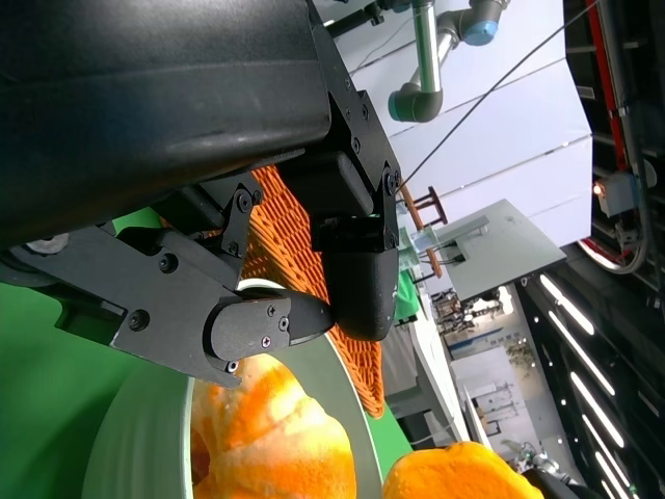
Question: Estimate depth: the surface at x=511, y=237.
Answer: It's roughly 137.3 cm from the lens.

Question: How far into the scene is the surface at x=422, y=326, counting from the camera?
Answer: Somewhere near 128.9 cm.

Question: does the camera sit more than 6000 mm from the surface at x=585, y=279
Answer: no

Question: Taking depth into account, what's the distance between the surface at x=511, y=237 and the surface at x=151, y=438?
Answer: The distance is about 140.1 cm.

